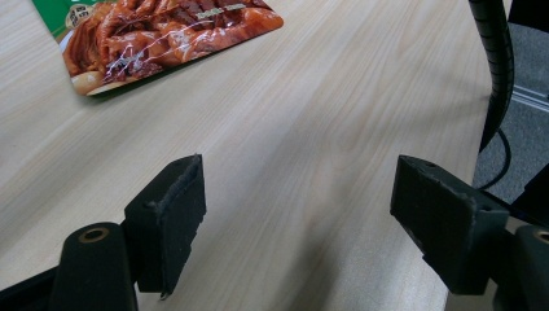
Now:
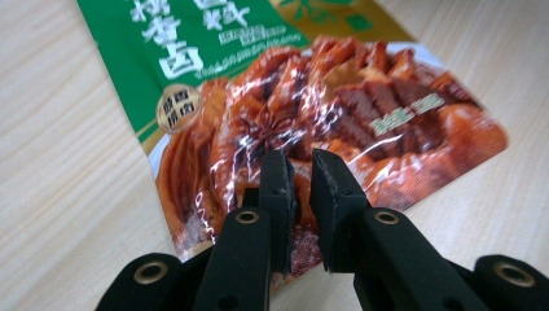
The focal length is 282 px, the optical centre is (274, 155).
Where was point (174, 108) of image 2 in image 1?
[75, 15]
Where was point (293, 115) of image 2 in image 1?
[149, 14]
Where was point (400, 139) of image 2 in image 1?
[213, 21]
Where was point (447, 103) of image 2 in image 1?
[247, 6]
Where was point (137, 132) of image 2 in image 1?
[52, 32]
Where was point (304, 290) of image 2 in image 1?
[148, 91]
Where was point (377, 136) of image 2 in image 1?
[199, 19]
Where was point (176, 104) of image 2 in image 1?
[77, 12]
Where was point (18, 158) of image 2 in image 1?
out of view
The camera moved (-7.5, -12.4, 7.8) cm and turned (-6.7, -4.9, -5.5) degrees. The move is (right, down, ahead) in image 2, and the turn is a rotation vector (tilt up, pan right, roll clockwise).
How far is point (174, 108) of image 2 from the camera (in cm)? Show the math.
Same point in image 1: (75, 15)
Lens distortion: small
Without the rotation = (75, 15) rotated by (6.7, 4.9, 5.5) degrees = (113, -38)
Disparity in y = -38 − 108 = -146 px
Pixels from centre = -38 − 155 = -193 px
Depth = (focal length × move down − pixels from centre × move ahead) / disparity = (282 × (-12.4) − (-193) × 7.8) / (-146) = (-3496.8 − (-1505.4)) / (-146) = -1991.4 / (-146) = 13.6 cm
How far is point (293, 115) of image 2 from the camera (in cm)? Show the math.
Same point in image 1: (149, 14)
Lens distortion: small
Without the rotation = (149, 14) rotated by (6.7, 4.9, 5.5) degrees = (185, -35)
Disparity in y = -35 − 115 = -150 px
Pixels from centre = -35 − 155 = -190 px
Depth = (focal length × move down − pixels from centre × move ahead) / disparity = (282 × (-12.4) − (-190) × 7.8) / (-150) = (-3496.8 − (-1482)) / (-150) = -2014.8 / (-150) = 13.4 cm
